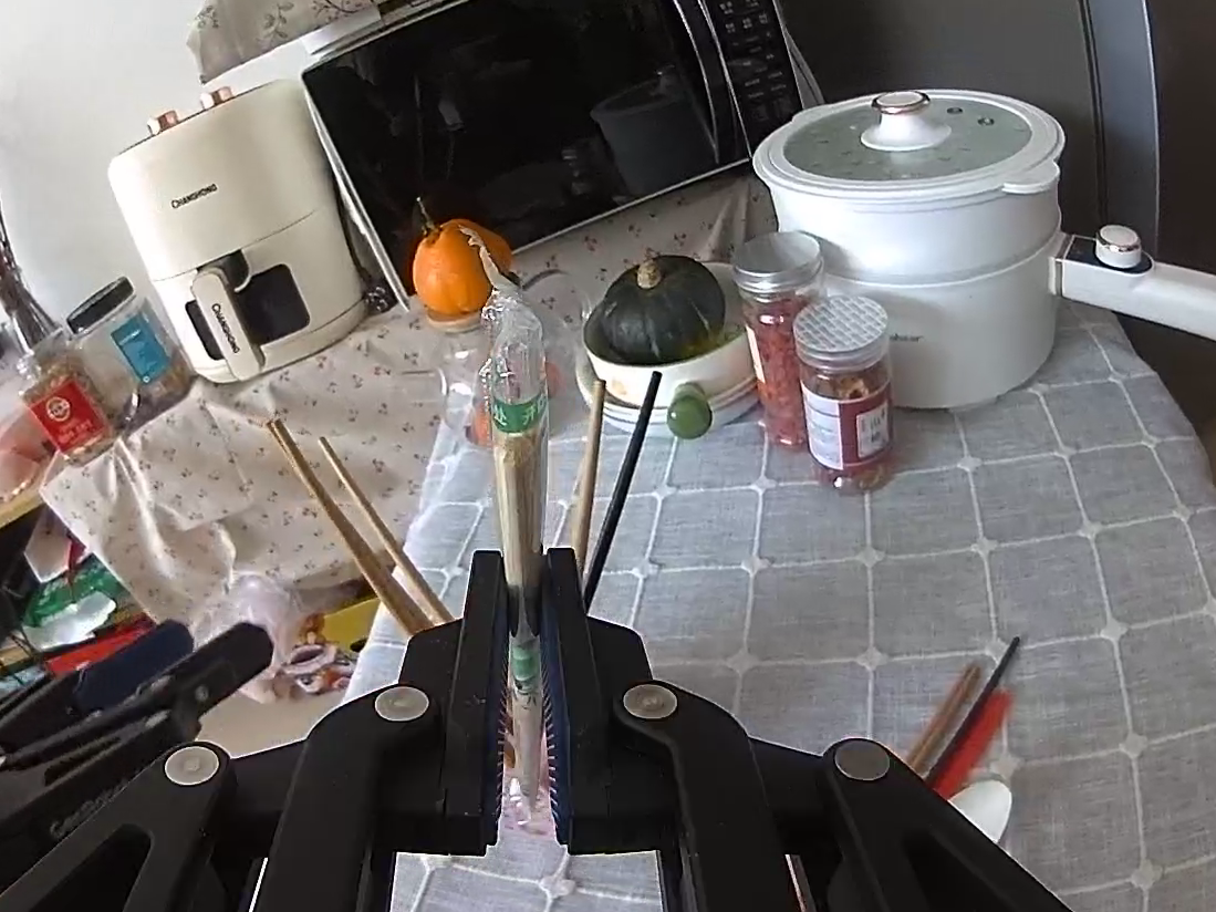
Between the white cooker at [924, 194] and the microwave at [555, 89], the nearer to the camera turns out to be the white cooker.
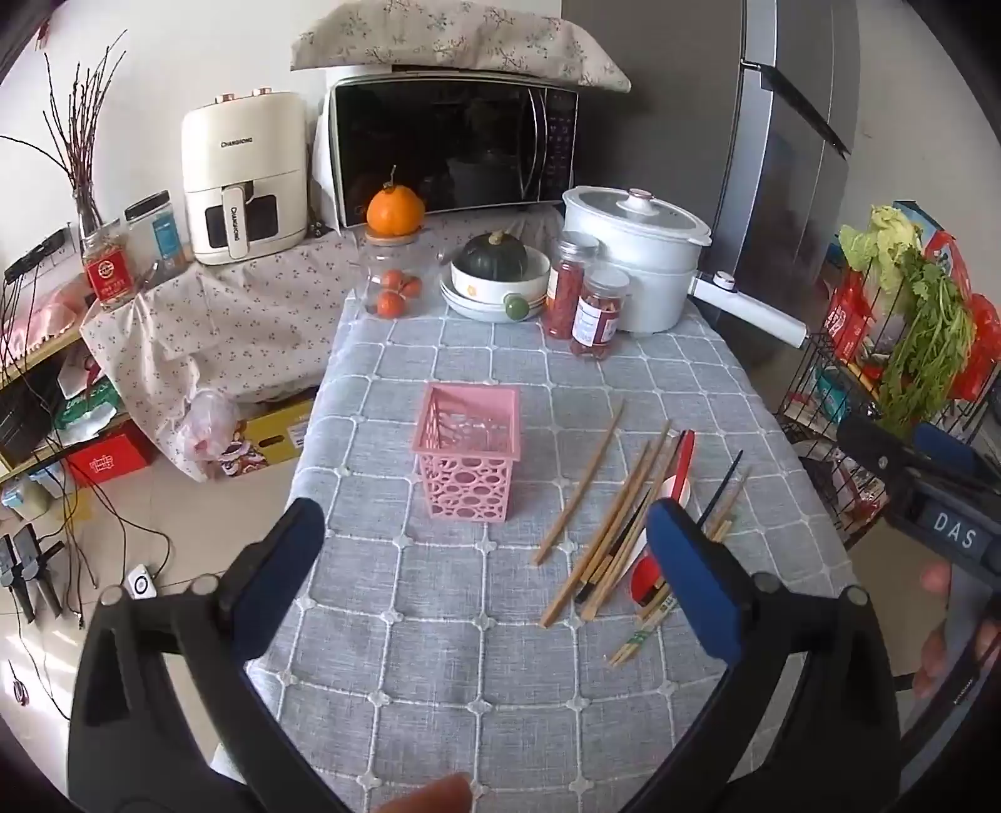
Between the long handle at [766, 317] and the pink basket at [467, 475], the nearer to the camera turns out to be the pink basket.
